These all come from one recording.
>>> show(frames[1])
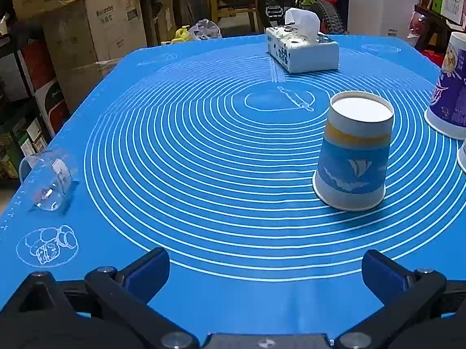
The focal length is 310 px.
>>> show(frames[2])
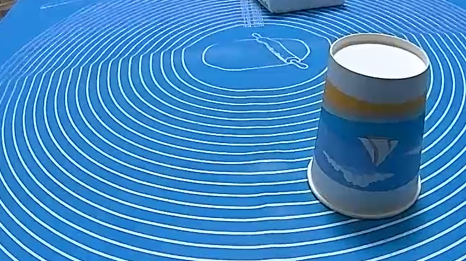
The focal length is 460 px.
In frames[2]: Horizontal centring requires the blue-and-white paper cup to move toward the left.
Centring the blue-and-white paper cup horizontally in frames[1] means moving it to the left.
